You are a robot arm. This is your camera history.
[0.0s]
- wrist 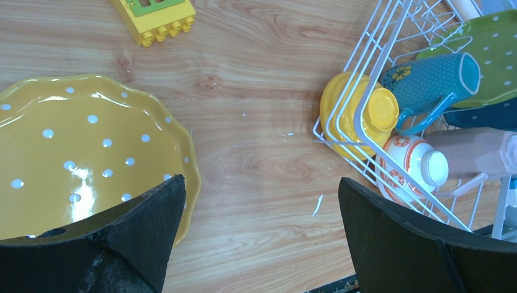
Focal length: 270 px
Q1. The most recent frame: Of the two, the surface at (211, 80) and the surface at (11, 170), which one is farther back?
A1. surface at (211, 80)

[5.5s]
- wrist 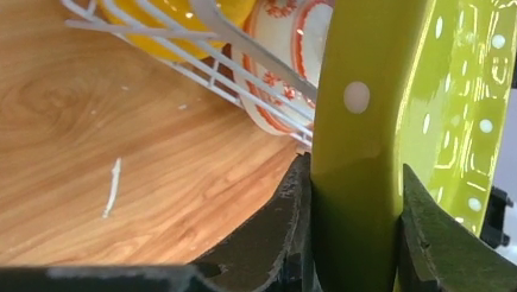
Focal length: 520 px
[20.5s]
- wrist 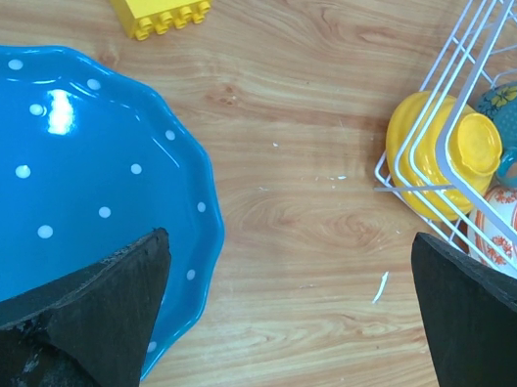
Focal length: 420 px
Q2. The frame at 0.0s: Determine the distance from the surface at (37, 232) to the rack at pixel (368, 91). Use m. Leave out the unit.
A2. 0.329

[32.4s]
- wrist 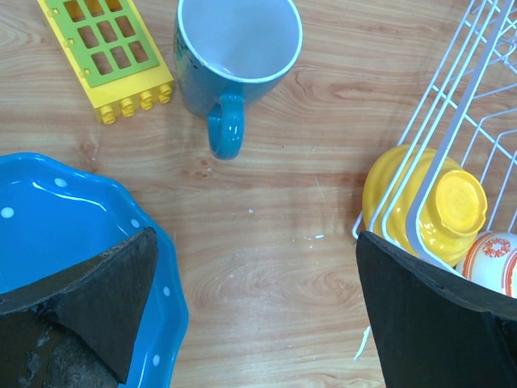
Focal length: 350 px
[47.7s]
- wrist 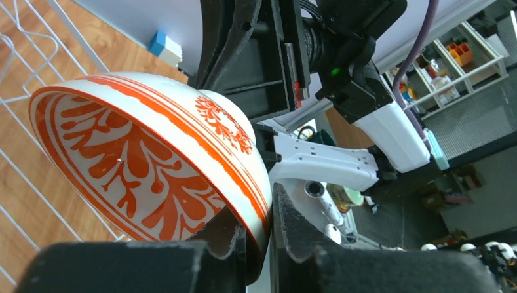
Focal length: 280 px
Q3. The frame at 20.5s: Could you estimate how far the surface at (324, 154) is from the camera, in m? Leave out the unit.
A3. 0.374

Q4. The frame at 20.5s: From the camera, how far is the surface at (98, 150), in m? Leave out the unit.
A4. 0.261

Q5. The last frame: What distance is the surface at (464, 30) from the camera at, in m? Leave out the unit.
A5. 4.108

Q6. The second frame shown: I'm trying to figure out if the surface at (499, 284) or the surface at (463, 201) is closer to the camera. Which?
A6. surface at (499, 284)

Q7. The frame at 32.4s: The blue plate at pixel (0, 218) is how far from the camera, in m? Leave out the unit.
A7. 0.210

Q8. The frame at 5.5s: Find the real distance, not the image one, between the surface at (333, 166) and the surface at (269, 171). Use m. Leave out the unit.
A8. 0.324

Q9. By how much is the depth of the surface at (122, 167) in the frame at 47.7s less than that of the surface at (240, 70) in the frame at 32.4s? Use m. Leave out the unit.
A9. 0.147

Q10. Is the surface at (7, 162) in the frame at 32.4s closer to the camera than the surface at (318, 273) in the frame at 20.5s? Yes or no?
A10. yes

